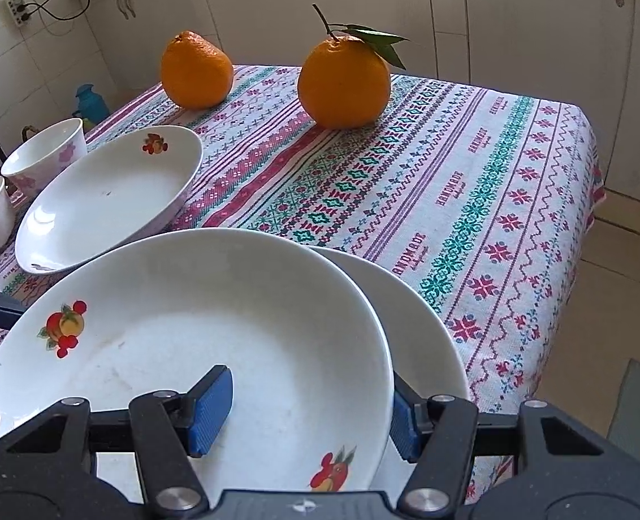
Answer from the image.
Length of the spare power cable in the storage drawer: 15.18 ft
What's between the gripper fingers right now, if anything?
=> a white plate
Tell me the distance from the viewpoint to point (102,289). Measure in cm.
=> 17.9 centimeters
Looking at this photo, what's the depth of point (476,353) (cm)?
=> 19.2 centimeters
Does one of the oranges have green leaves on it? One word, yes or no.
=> Yes
The tablecloth at (460,186) is less than 40 centimeters from camera, true? Answer yes or no.
=> Yes
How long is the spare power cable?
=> 15.18 ft
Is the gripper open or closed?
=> The gripper is open, with its fingers spread wide apart.
